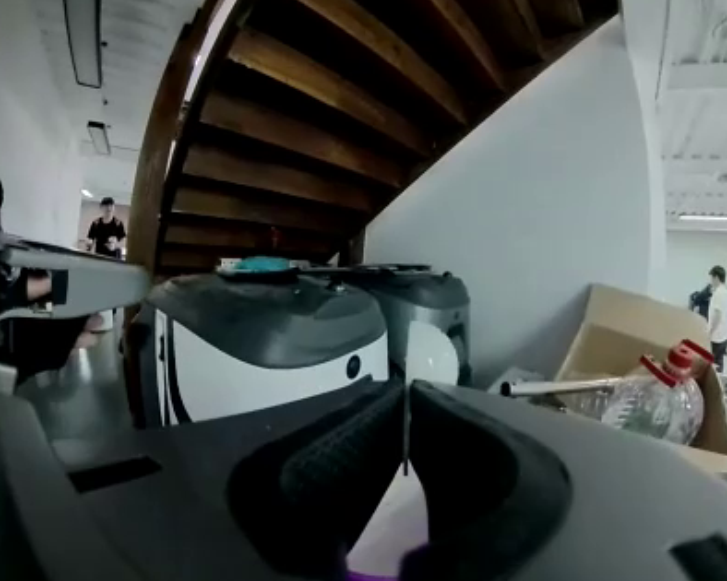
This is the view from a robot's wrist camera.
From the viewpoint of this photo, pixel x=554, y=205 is 108.3 centimeters away.
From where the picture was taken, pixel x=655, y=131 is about 97.9 centimeters away.
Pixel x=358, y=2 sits 68.8 centimeters from the camera.
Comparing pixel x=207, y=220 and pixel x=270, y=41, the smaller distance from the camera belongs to pixel x=270, y=41.
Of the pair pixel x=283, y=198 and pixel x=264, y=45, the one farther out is pixel x=283, y=198.
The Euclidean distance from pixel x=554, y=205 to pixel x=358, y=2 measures 121.5 centimeters.
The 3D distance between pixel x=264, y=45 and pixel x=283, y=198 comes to 87.9 centimeters.
